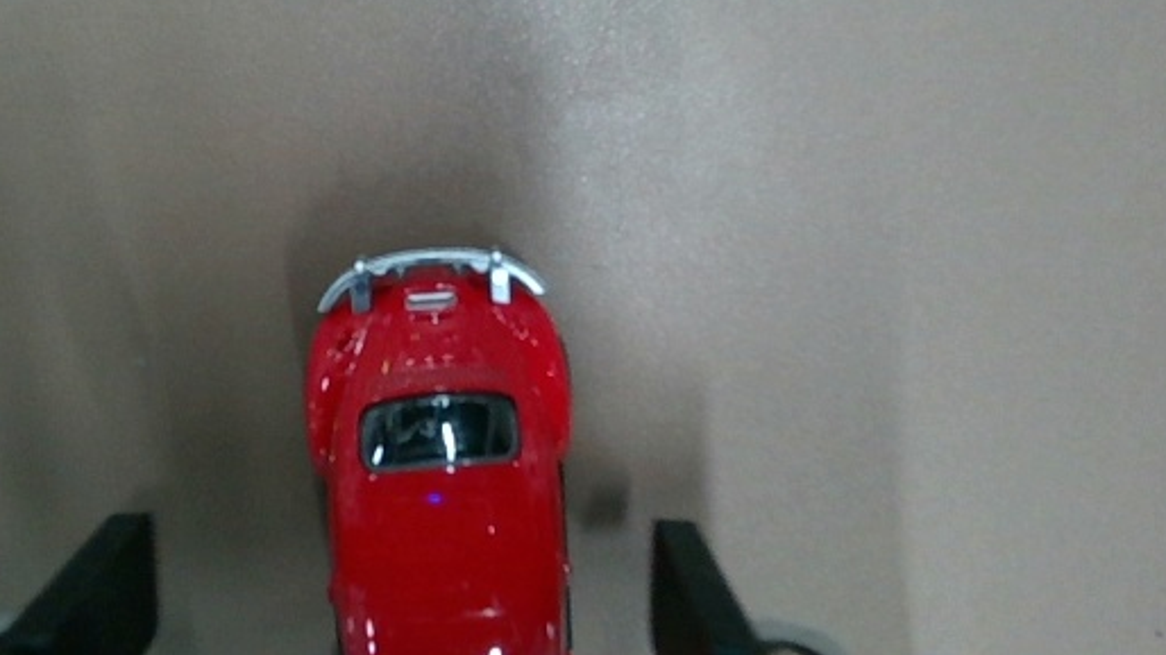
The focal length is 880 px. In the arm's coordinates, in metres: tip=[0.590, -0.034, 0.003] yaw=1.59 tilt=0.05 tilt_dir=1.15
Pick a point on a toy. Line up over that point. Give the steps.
Toy: pixel (436, 409)
Going straight down, the gripper lands at: (412, 544)
Error right in the picture ≈ 0.005 m
Error up in the picture ≈ 0.037 m
Picture right, in the arm's axes = (cos(yaw), sin(yaw)) = (cos(1.59), sin(1.59)) = (-0.019, 1.000)
Picture up, in the arm's axes = (-sin(yaw), cos(yaw)) = (-1.000, -0.019)
Move = error right * picture right + error up * picture up = 0.005 * (-0.019, 1.000) + 0.037 * (-1.000, -0.019) = (-0.037, 0.004) m
Target = tip + move = (0.590, -0.034) + (-0.037, 0.004) = (0.553, -0.030) m
Distance to move = sqrt((-0.037)^2 + 0.004^2) = 0.037 m
Lined up before moving (within 0.02 m)? 0.037 >= 0.02, so no
